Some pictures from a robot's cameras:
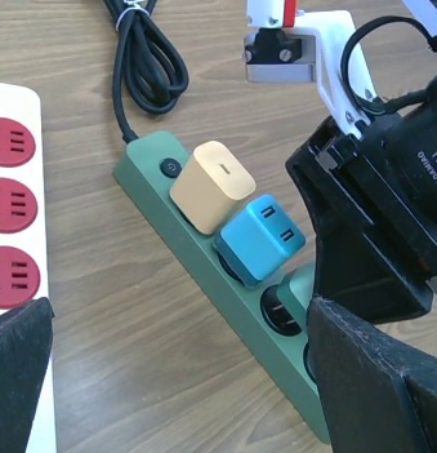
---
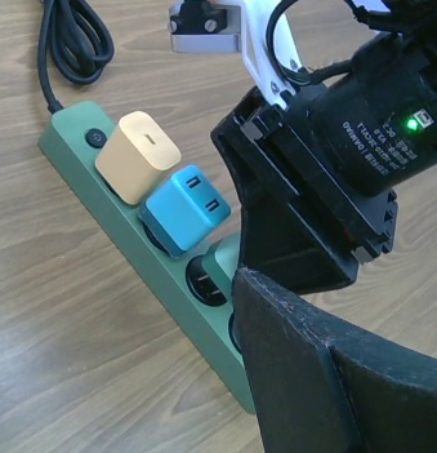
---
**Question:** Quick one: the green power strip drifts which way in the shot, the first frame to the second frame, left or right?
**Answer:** Left

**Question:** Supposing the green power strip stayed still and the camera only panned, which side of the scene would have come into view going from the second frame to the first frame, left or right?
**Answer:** Left

